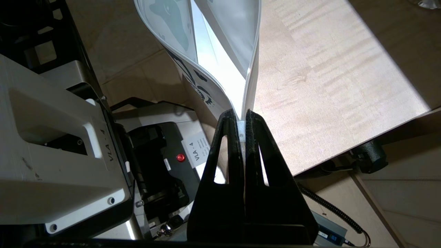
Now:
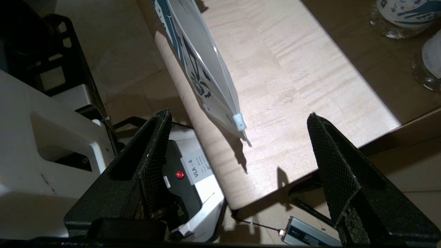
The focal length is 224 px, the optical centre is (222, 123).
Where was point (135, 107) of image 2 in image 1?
[135, 87]
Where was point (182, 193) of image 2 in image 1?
[183, 176]
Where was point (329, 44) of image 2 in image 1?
[350, 15]
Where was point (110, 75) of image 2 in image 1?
[109, 53]
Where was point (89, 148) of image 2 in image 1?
[82, 129]
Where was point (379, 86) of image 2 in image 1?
[406, 64]
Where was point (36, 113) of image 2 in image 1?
[17, 90]
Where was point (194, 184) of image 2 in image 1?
[195, 167]
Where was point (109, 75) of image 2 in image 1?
[108, 54]
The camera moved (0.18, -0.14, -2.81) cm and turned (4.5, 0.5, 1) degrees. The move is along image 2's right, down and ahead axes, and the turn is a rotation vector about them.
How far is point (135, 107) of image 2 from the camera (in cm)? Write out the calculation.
In image 1: (135, 87)
Lens distortion: small
Corrected for the turn = (135, 87) rotated by (-4.5, -0.5, -1) degrees = (133, 106)
Shift in x = 133 − 135 = -2 px, too small to triangulate
Depth by eye ≈ 116.8 cm
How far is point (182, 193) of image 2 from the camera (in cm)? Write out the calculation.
In image 1: (183, 176)
Lens distortion: small
Corrected for the turn = (183, 176) rotated by (-4.5, -0.5, -1) degrees = (181, 196)
Shift in y = 196 − 193 = 3 px, too small to triangulate
Depth by eye ≈ 75.4 cm
